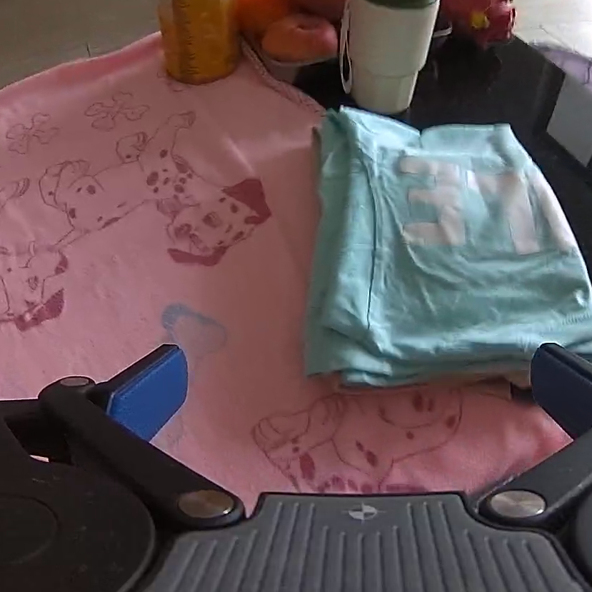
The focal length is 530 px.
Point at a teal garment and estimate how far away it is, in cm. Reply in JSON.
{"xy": [445, 262], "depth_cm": 38.0}
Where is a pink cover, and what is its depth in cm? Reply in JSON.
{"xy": [104, 211], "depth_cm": 43.7}
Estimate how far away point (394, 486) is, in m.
0.306
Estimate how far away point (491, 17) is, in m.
0.635
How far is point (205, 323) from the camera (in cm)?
37.5
